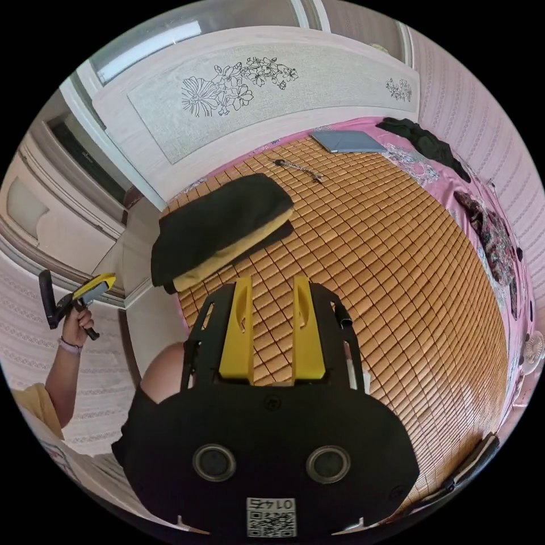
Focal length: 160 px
Q1. Where along the depth axis is the spot at pixel x=148, y=169, counting from the camera?
A1. 346 mm

Q2. Where along the depth axis is the spot at pixel x=179, y=271, counting from the camera?
A2. 315 mm

Q3. Where along the depth axis is the spot at pixel x=199, y=238, counting from the camera?
A3. 332 mm

Q4. Where along the depth axis is the spot at pixel x=357, y=212, counting from the camera?
A4. 353 mm

Q5. Where along the depth axis is the spot at pixel x=282, y=297, counting from the camera?
A5. 314 mm

Q6. Where along the depth axis is the spot at pixel x=339, y=275, counting from the camera?
A6. 311 mm

Q7. If I'm looking through this camera, how far away is the spot at pixel x=412, y=251?
A7. 298 mm

